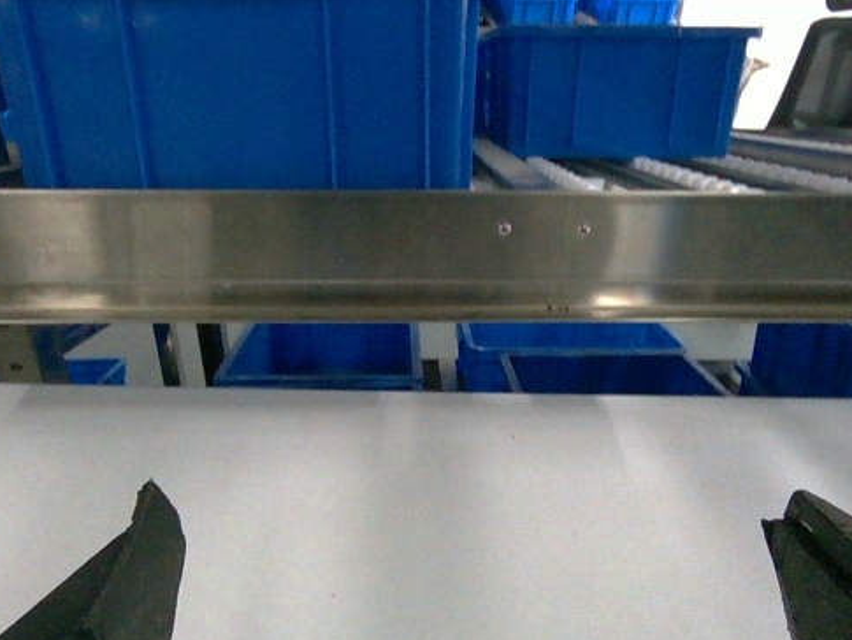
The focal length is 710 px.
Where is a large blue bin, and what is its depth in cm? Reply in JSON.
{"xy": [229, 65], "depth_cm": 48.0}
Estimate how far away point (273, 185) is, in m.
0.516
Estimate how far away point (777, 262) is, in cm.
54.5
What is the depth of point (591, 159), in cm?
103.4
